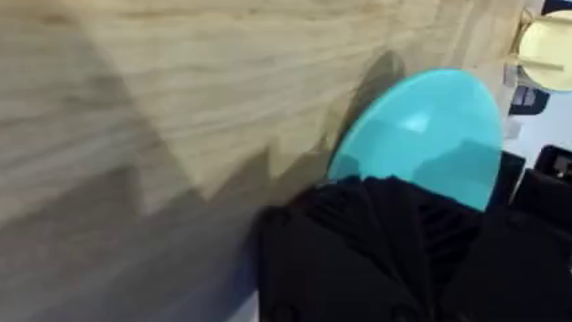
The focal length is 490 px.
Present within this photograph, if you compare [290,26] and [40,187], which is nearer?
[40,187]

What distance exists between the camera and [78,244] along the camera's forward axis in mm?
90

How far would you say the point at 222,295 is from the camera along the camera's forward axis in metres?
0.15

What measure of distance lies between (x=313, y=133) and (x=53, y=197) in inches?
4.35

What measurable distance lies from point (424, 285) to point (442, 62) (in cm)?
23.4

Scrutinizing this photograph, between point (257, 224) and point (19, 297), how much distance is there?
3.34 inches

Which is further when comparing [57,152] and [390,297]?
[390,297]

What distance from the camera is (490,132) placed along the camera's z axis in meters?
0.22

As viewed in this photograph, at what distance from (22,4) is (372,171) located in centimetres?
15.6

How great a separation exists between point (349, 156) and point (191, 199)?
86mm

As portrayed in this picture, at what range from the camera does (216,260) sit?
141 mm

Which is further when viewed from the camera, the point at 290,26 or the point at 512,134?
the point at 512,134

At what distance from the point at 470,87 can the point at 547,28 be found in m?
0.61

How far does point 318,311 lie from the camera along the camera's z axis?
129mm

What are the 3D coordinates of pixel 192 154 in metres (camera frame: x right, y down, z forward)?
(-0.022, -0.001, 0.114)

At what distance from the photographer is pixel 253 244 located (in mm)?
163

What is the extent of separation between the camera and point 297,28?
0.14m

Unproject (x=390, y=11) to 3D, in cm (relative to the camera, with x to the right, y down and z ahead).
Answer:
(4.4, -6.3, 21.0)

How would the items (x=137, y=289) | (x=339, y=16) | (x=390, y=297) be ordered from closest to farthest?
(x=137, y=289), (x=390, y=297), (x=339, y=16)

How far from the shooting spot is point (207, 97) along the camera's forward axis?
11.3 centimetres

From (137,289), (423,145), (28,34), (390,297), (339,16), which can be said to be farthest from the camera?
(423,145)

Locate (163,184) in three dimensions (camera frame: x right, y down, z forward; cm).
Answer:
(-2.8, 0.5, 10.8)

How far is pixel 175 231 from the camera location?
11.8 cm
